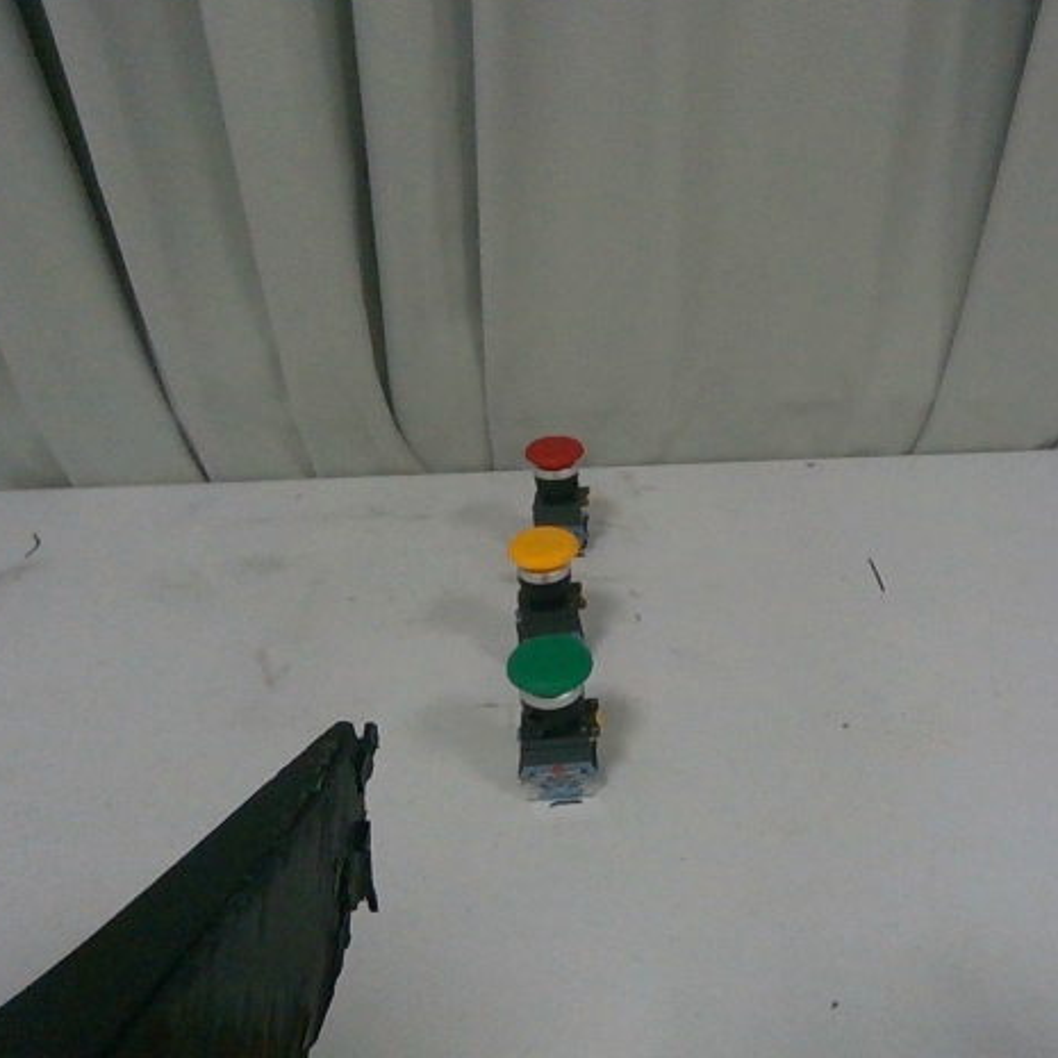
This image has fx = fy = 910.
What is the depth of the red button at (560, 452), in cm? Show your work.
True size ~ 3.7 cm
Opposite edges: (526, 452), (583, 452)
Apparent size = 583 - 526 = 57 px
Distance = focal length * true size / apparent size = 910 * 3.7 / 57 = 59.1 cm
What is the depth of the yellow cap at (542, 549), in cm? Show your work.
True size ~ 3.6 cm
Opposite edges: (510, 549), (579, 549)
Apparent size = 579 - 510 = 69 px
Distance = focal length * true size / apparent size = 910 * 3.6 / 69 = 47.5 cm
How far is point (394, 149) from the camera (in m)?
0.561
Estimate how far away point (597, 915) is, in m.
0.378
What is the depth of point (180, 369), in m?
0.650
